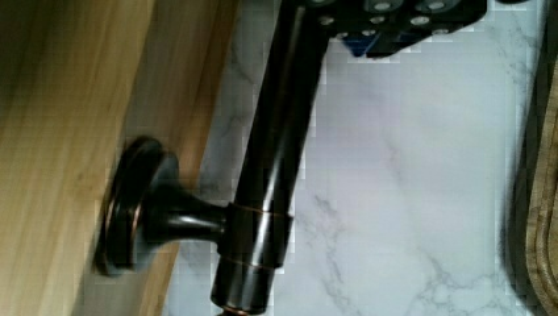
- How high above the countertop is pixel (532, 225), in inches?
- 0.7 in
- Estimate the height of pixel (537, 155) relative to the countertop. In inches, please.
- 0.6 in
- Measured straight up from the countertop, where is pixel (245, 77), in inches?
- 0.0 in
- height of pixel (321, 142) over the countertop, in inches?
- 0.0 in
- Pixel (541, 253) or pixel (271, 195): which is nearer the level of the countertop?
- pixel (541, 253)
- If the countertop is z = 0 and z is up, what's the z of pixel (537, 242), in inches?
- 0.6 in
